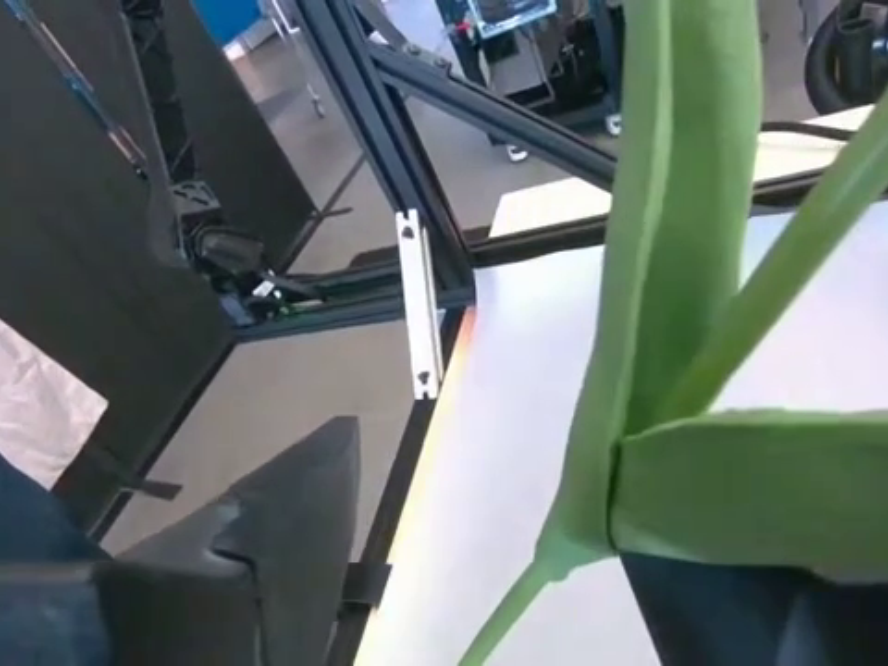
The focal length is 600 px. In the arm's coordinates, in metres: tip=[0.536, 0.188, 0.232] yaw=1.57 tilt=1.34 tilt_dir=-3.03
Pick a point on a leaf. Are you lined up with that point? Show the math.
Leaf: pixel (796, 485)
Going straight down, the gripper lands: below the image
Offset right in the image ≈ 0.037 m
Offset up in the image ≈ -0.041 m (measured parallel to the ground, though from here the point appears above the landing spot)
Image right, in the arm's axes = (cos(yaw), sin(yaw)) = (cos(1.57), sin(1.57)) = (0.001, 1.000)
Image up, in the arm's axes = (-sin(yaw), cos(yaw)) = (-1.000, 0.001)
Move = offset right * image right + offset up * image up = 0.037 * (0.001, 1.000) + (-0.041) * (-1.000, 0.001) = (0.041, 0.037) m
New position = tip + move = (0.536, 0.188) + (0.041, 0.037) = (0.577, 0.225) m
Distance to move = sqrt(0.041^2 + 0.037^2) = 0.055 m
Lined up (within 0.02 m)? 0.055 >= 0.02, so no
